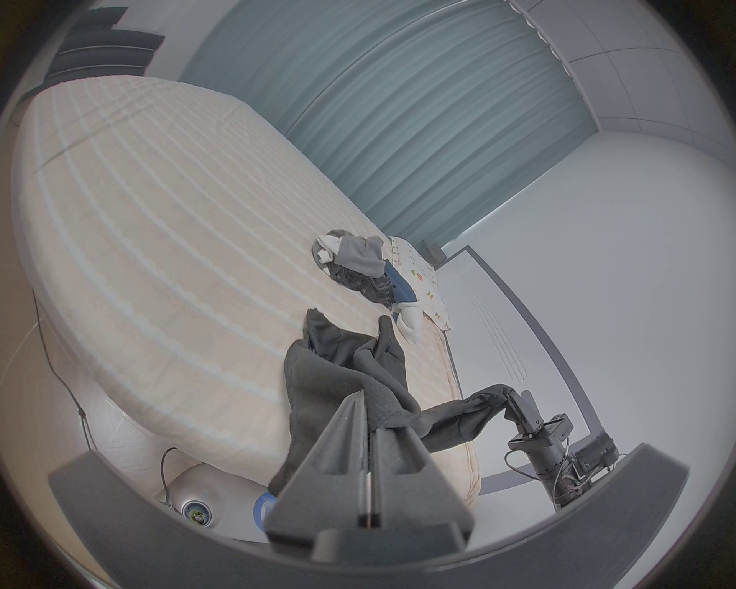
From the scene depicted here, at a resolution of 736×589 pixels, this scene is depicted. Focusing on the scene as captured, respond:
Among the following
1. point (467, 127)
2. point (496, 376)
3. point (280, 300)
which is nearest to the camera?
point (280, 300)

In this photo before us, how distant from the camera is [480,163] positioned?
1349mm

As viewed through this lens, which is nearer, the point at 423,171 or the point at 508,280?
the point at 508,280

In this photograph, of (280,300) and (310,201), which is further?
(310,201)

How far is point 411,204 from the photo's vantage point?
162.7 centimetres

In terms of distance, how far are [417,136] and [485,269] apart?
3.802 ft

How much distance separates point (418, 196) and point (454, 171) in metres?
0.377

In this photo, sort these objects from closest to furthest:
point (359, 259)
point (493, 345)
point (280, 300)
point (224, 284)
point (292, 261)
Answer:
1. point (224, 284)
2. point (280, 300)
3. point (292, 261)
4. point (359, 259)
5. point (493, 345)

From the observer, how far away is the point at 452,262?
146.3 cm

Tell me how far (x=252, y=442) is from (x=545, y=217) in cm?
172.1

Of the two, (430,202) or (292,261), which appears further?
(430,202)

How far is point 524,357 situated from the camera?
2.110ft

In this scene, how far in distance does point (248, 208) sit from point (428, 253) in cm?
150.4

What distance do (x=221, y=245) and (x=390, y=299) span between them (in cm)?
55.7

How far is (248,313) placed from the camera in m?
0.306

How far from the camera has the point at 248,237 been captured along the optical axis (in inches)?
15.66

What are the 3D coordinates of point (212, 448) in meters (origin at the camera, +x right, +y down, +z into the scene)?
(-0.199, 0.197, 0.172)

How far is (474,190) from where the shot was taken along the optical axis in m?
1.488

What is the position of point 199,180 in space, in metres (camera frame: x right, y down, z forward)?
(-0.403, -0.273, 0.347)

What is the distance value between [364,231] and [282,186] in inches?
22.02

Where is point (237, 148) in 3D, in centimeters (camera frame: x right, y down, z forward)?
(-47.9, -53.8, 54.8)

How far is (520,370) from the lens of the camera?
2.053ft

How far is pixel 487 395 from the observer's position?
24.5 cm
